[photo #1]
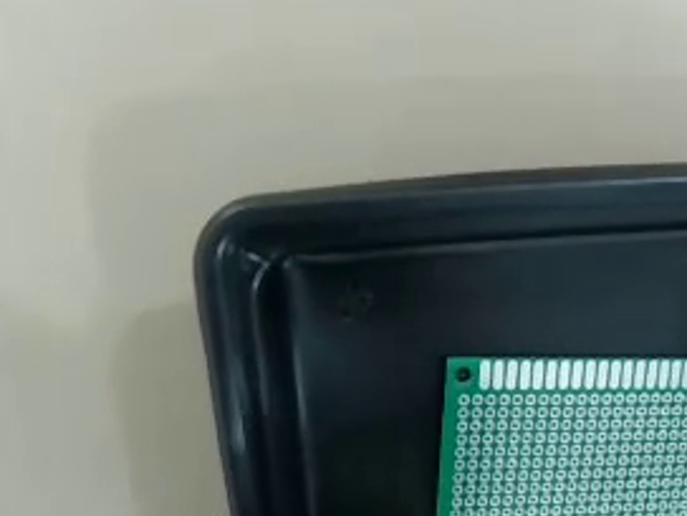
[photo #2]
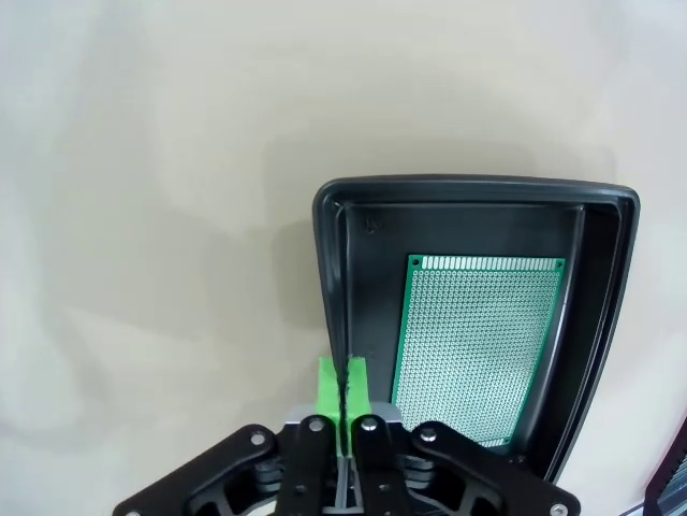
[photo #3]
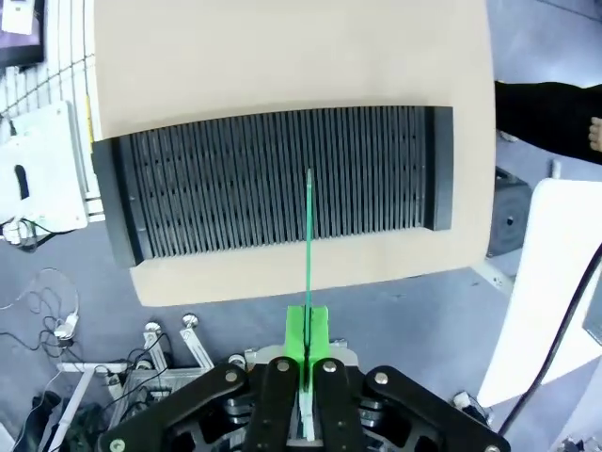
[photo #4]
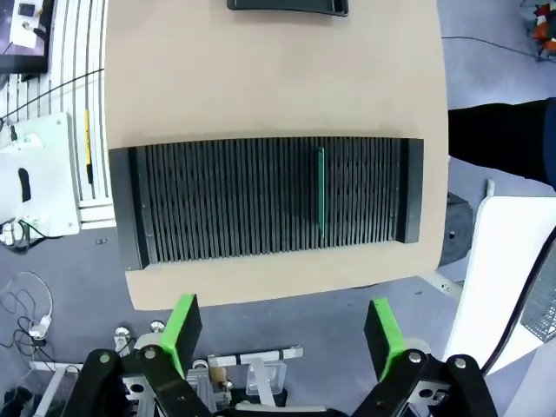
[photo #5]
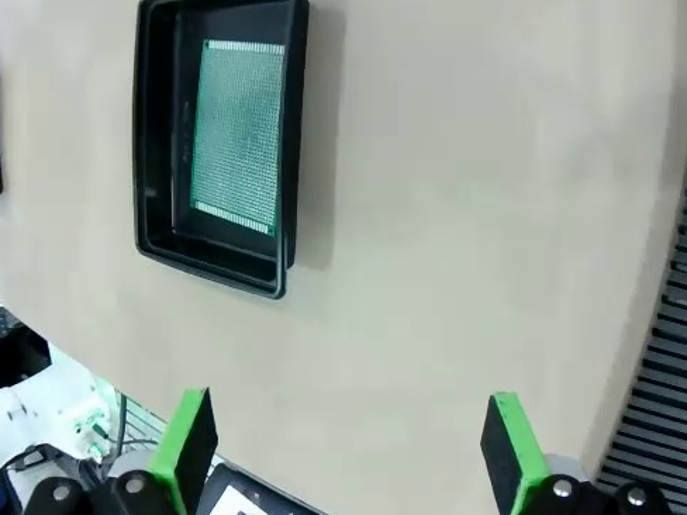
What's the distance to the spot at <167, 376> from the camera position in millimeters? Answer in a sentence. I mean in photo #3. The spot at <167, 376> sits 1467 mm from the camera.
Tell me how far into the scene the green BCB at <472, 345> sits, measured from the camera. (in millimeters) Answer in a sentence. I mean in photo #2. The distance between the lens and the green BCB at <472, 345> is 176 mm.
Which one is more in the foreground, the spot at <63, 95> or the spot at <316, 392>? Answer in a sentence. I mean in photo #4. For the spot at <63, 95> versus the spot at <316, 392>, closer to the camera is the spot at <63, 95>.
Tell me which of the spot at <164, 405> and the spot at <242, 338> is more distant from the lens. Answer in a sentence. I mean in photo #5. Of the spot at <164, 405> and the spot at <242, 338>, the camera is farther from the spot at <164, 405>.
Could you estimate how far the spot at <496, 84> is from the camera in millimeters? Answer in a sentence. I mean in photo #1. Measured from the camera, the spot at <496, 84> is 153 mm away.
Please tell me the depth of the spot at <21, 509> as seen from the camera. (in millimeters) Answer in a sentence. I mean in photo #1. Seen from the camera, the spot at <21, 509> lies at a depth of 160 mm.
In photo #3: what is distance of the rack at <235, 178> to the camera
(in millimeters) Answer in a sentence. Relative to the camera, the rack at <235, 178> sits at a depth of 428 mm.
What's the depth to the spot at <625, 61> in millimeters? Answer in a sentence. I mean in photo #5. The range from the camera to the spot at <625, 61> is 192 mm.
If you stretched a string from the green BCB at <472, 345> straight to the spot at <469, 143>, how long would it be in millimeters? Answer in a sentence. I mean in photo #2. The distance from the green BCB at <472, 345> to the spot at <469, 143> is 93 mm.
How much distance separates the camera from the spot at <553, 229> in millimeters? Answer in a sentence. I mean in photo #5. From the lens, the spot at <553, 229> is about 232 mm away.
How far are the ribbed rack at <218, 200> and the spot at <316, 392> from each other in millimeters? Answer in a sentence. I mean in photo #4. The straight-line distance between the ribbed rack at <218, 200> and the spot at <316, 392> is 1736 mm.
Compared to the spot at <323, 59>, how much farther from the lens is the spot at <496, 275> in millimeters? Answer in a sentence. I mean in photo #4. Along the depth axis, the spot at <496, 275> lies beyond the spot at <323, 59> by 213 mm.
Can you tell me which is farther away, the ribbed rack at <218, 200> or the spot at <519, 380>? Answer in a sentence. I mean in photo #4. For the ribbed rack at <218, 200> versus the spot at <519, 380>, the deeper object is the spot at <519, 380>.
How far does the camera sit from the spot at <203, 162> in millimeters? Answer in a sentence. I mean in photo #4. Looking through the camera, the spot at <203, 162> is about 433 mm away.
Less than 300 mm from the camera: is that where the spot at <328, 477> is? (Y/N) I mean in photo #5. N
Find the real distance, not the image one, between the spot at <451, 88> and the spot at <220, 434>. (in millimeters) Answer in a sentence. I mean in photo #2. Measured in 3D, the distance from the spot at <451, 88> to the spot at <220, 434> is 202 mm.
